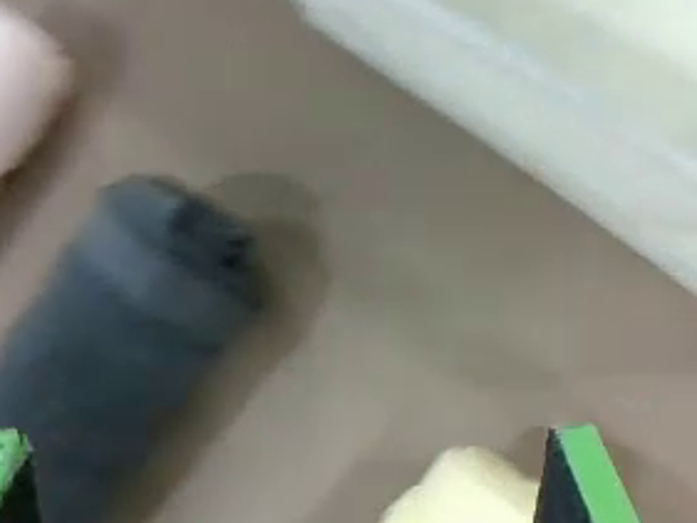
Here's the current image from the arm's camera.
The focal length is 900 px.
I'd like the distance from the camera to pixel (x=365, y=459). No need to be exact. The depth is 359 millimeters.
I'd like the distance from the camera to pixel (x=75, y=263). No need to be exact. The depth is 332 millimeters.
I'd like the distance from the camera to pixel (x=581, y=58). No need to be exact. The depth is 349 millimeters.
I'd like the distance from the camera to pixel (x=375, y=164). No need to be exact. The depth is 383 millimeters.
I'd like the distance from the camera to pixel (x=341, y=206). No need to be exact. The depth is 385 millimeters.
